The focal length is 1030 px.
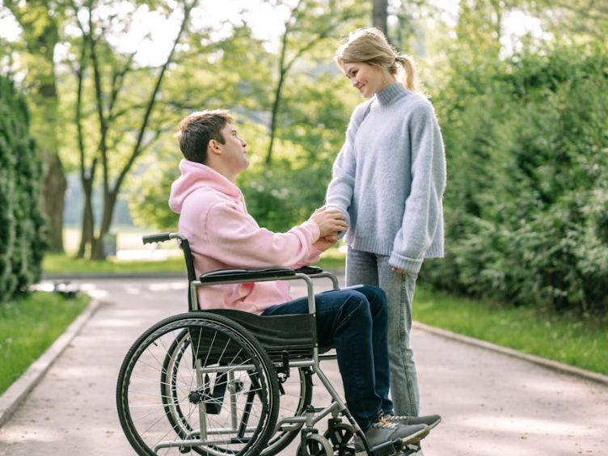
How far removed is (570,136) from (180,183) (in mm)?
7070

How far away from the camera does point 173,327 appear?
4450 millimetres

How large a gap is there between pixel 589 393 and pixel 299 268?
10.0 feet

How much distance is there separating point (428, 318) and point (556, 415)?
5874mm

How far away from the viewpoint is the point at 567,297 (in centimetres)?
1106

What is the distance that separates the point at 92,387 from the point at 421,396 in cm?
240

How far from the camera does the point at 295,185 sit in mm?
26176

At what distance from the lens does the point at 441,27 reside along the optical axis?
110 feet

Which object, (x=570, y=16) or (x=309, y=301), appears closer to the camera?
(x=309, y=301)

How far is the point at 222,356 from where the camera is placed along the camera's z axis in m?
4.50

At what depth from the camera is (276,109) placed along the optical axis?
3554 cm

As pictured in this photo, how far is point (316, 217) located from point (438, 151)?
25.7 inches

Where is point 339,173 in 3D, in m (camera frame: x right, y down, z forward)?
(0.18, -0.28, 5.23)

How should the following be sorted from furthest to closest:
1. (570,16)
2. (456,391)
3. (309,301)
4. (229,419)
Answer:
(570,16) > (456,391) > (229,419) > (309,301)

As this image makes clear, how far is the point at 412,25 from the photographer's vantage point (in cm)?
2629

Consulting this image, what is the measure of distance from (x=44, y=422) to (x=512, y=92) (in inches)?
449

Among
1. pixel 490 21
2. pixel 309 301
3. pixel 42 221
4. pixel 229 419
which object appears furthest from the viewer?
pixel 490 21

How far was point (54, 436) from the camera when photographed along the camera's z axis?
5.70m

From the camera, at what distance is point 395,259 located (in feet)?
15.7

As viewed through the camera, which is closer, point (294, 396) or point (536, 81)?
point (294, 396)

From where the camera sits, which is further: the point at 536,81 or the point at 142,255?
the point at 142,255

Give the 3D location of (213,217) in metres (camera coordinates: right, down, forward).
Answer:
(-0.40, -0.04, 4.55)

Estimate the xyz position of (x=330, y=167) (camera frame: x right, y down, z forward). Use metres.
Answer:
(0.67, -1.54, 26.38)
